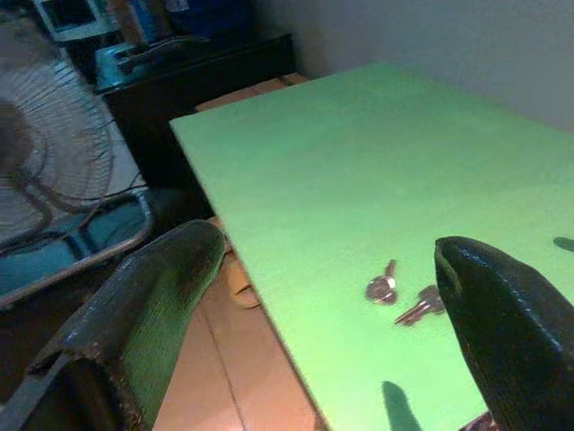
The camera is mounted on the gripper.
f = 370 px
I want the one farther from the camera, point column 480, row 321 or point column 431, row 329. Point column 431, row 329
I want the one farther from the camera, point column 267, row 145 or point column 321, row 222. Point column 267, row 145
I want the one farther from the camera, point column 431, row 133 or point column 503, row 218. Point column 431, row 133
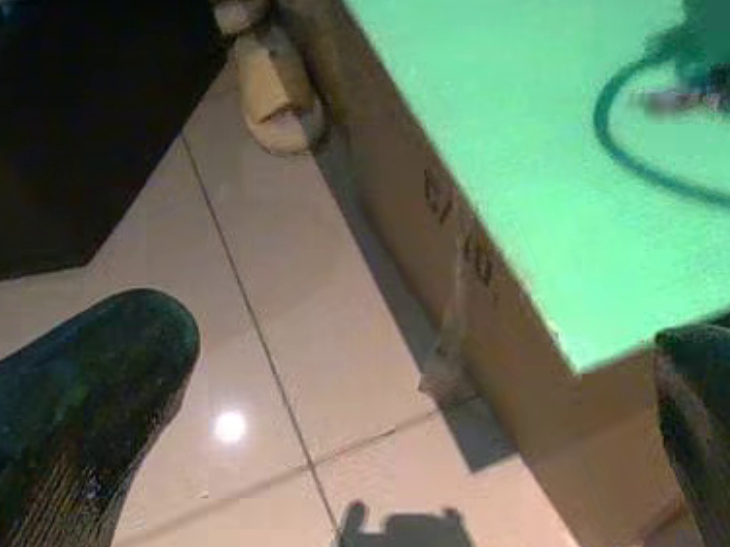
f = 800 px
I want the one farther from the camera, point column 182, row 146 or point column 542, row 24. Point column 182, row 146
I want the one farther from the camera, point column 674, row 100 or point column 117, row 230. Point column 117, row 230
I want the one farther from the camera, point column 74, row 464 or point column 435, row 390. Point column 435, row 390
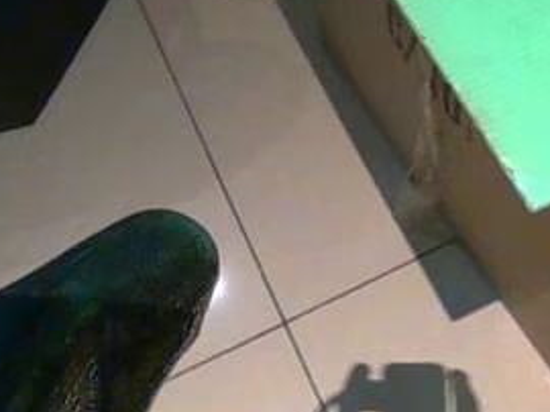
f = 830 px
I want the one farther from the camera, point column 139, row 345 or point column 178, row 198. Point column 178, row 198
I want the one farther from the camera, point column 267, row 96 or point column 379, row 374. Point column 267, row 96
I want the one farther from the camera, point column 473, row 119 or point column 343, row 329. Point column 343, row 329
